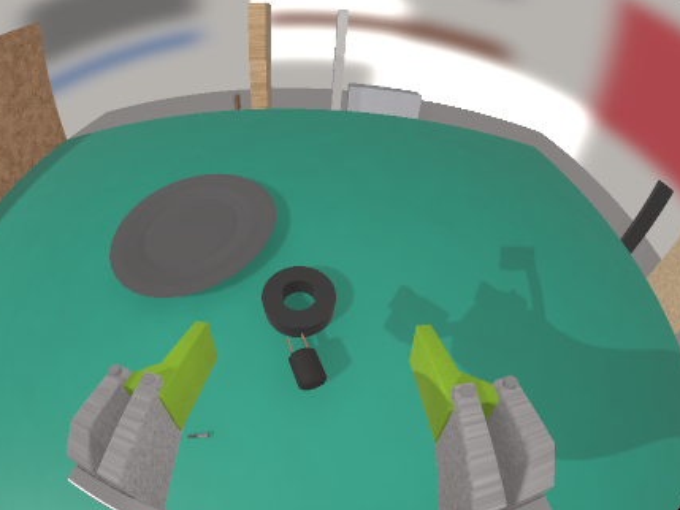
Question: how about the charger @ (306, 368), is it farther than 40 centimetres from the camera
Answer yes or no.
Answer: no

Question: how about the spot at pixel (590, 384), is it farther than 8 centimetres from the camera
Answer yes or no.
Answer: yes

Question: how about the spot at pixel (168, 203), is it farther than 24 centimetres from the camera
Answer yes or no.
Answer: yes

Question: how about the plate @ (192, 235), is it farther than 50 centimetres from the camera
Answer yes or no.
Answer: no

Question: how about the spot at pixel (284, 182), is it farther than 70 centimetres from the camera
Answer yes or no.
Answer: no

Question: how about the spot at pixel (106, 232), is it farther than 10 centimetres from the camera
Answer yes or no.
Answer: yes

